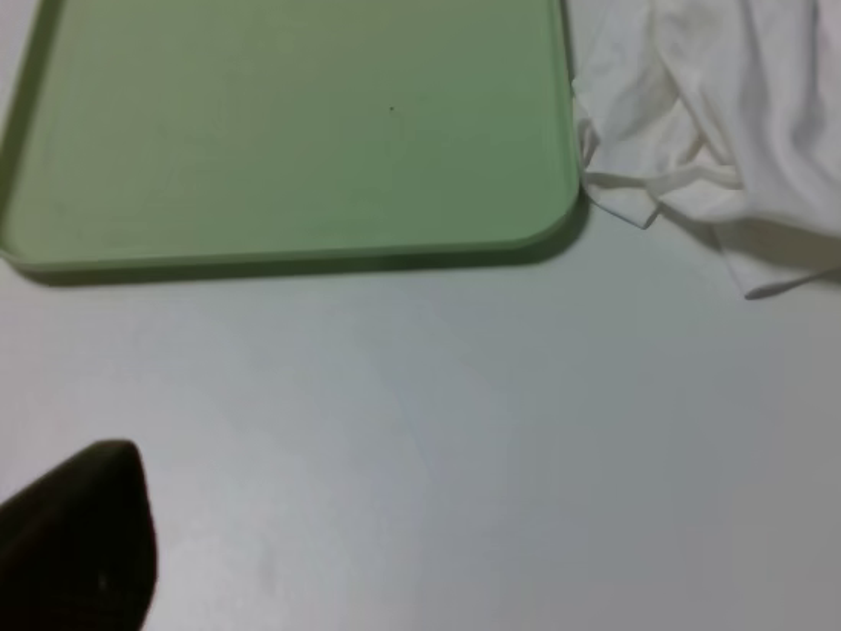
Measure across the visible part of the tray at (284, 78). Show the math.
True span ≈ 23.7 cm
Edge pixels: (19, 84), (567, 84)
Span in pixels = 567 − 19 = 548 px
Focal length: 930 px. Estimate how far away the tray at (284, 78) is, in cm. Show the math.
Distance from the camera = focal length × true span ÷ span in pixels = 930 × 23.7 ÷ 548 = 40.2 cm
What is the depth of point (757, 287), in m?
0.361
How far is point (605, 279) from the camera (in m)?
0.369
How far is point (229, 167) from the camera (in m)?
0.391
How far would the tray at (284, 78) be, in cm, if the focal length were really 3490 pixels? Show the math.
Distance from the camera = focal length × true span ÷ span in pixels = 3490 × 23.7 ÷ 548 = 150.9 cm
